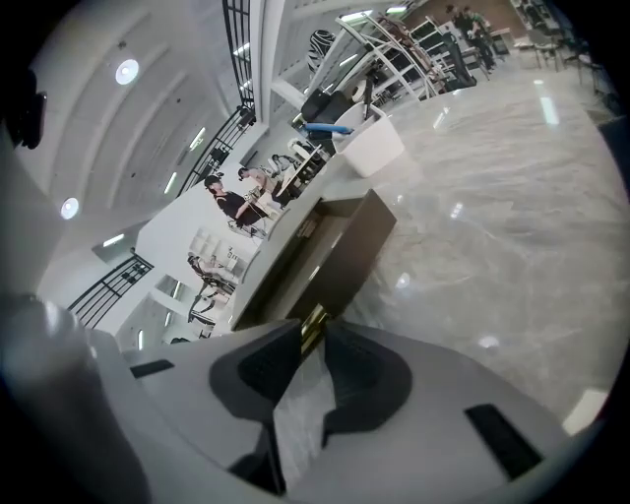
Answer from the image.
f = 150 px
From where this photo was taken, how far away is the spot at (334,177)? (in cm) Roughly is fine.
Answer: 34 cm
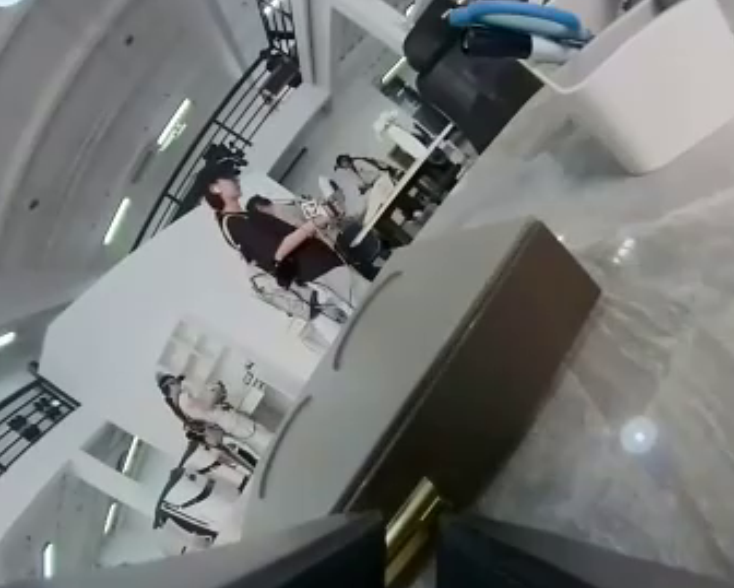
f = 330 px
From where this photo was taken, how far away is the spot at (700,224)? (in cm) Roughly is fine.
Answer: 9 cm
